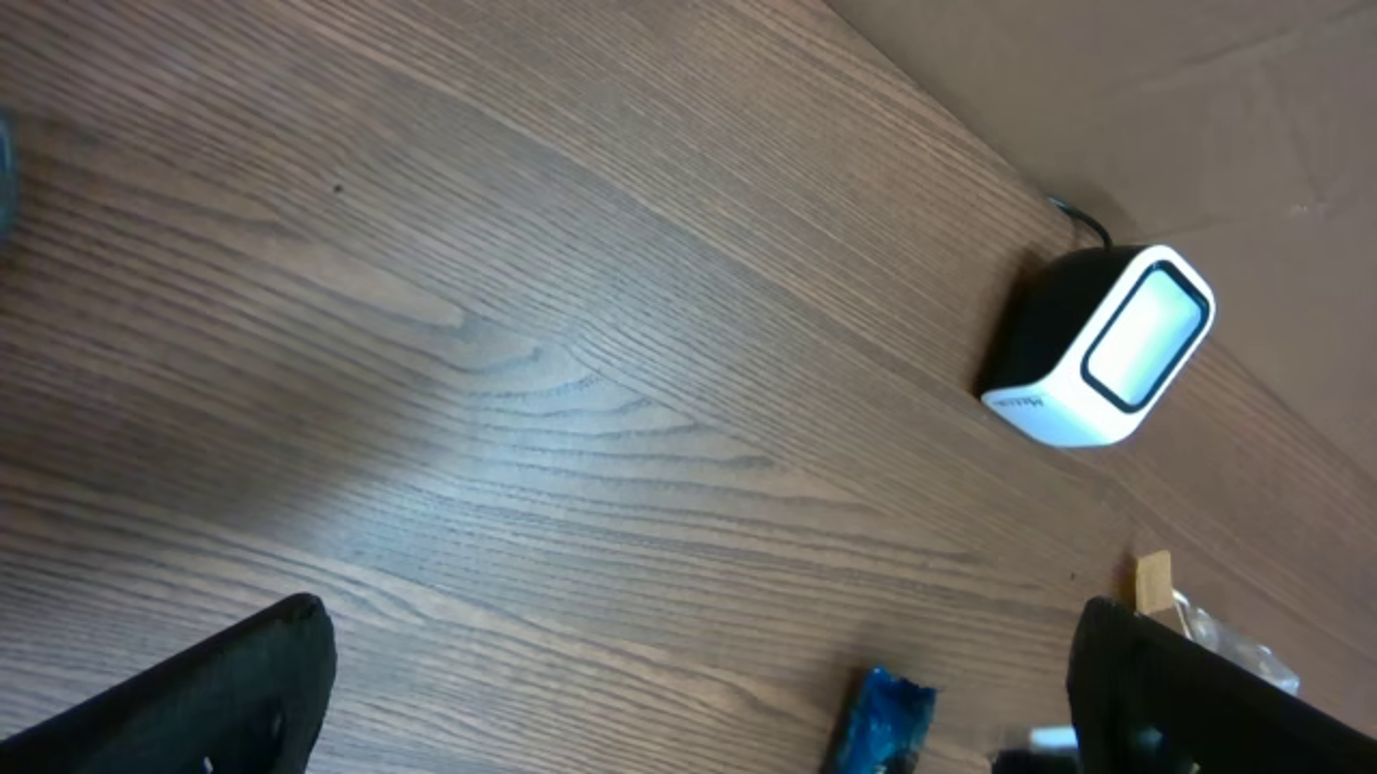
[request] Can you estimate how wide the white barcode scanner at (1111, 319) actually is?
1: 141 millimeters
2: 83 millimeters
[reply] 1: 141 millimeters
